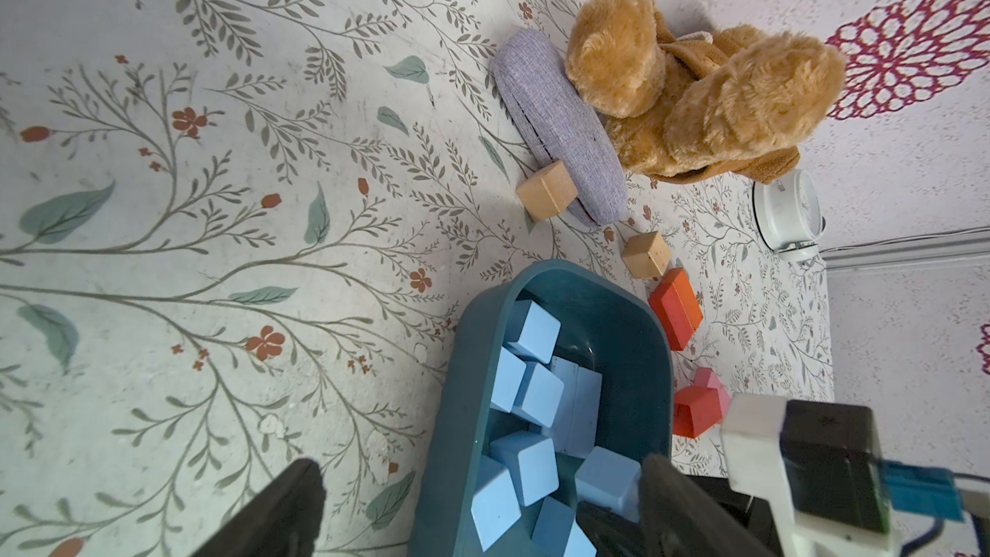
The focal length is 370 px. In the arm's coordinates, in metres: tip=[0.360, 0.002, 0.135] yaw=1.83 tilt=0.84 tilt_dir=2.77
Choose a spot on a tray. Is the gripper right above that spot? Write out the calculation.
Tray: pixel (616, 306)
Spot straight below the gripper: (357, 404)
Offset right in the picture ≈ 0.168 m
Offset up in the picture ≈ 0.054 m
Picture right, in the arm's axes = (cos(yaw), sin(yaw)) = (cos(1.83), sin(1.83)) = (-0.256, 0.967)
Picture up, in the arm's axes = (-sin(yaw), cos(yaw)) = (-0.967, -0.256)
Move = offset right × picture right + offset up × picture up = 0.168 × (-0.256, 0.967) + 0.054 × (-0.967, -0.256) = (-0.095, 0.149) m
New position = tip + move = (0.360, 0.002) + (-0.095, 0.149) = (0.265, 0.151) m
Distance to move = √((-0.095)² + 0.149²) = 0.177 m
Lined up (within 0.02 m)? 0.177 ≥ 0.02, so no
